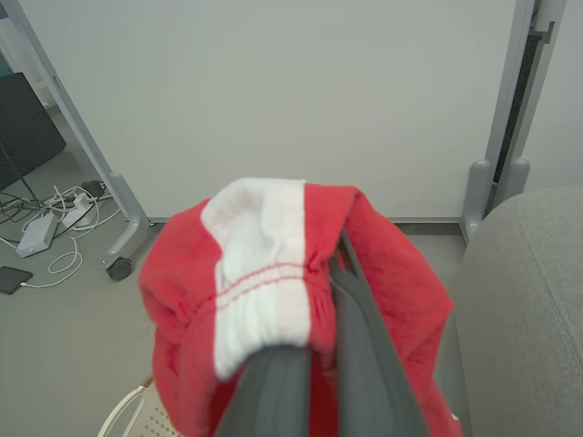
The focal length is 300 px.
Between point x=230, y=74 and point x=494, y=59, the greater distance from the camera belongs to point x=230, y=74.
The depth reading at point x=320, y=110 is 62.4 centimeters.
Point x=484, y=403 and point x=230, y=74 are 69.0 centimeters apart.
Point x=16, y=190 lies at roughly 153.8 centimeters from the camera.
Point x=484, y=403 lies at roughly 29.9 centimeters from the camera.
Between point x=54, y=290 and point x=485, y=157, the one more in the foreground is point x=485, y=157.
